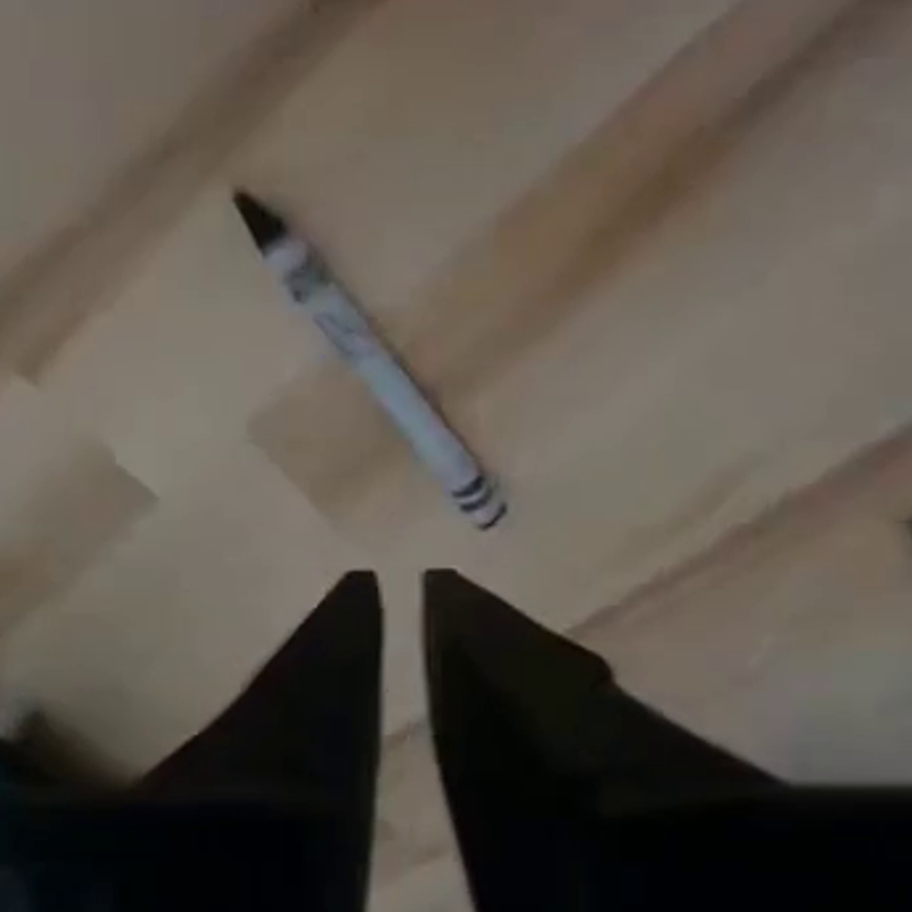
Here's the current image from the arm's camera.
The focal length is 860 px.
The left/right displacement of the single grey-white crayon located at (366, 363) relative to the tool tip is 0.3 centimeters to the left.
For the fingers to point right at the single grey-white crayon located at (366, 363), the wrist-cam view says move up.
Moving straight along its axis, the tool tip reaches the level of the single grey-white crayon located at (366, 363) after 8.6 centimeters.
